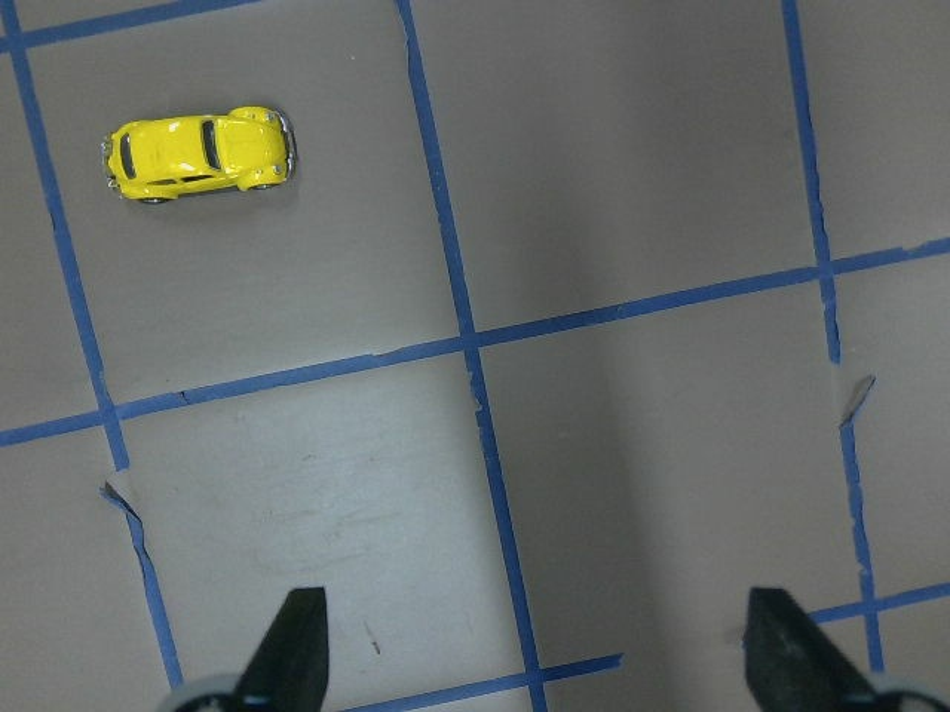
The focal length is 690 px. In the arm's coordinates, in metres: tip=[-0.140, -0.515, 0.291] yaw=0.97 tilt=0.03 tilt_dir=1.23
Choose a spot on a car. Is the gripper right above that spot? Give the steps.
Car: at (198, 153)
Where the gripper would land: (485, 400)
Offset right in the image ≈ -0.171 m
Offset up in the image ≈ 0.157 m
Image right, in the arm's axes = (cos(yaw), sin(yaw)) = (cos(0.97), sin(0.97)) = (0.565, 0.825)
Image up, in the arm's axes = (-sin(yaw), cos(yaw)) = (-0.825, 0.565)
Move = offset right × image right + offset up × image up = -0.171 × (0.565, 0.825) + 0.157 × (-0.825, 0.565) = (-0.226, -0.052) m
Goal = tip + move = (-0.140, -0.515) + (-0.226, -0.052) = (-0.366, -0.567) m
Length of the move = √((-0.226)² + (-0.052)²) = 0.232 m
Lined up (within 0.02 m)? 0.232 ≥ 0.02, so no
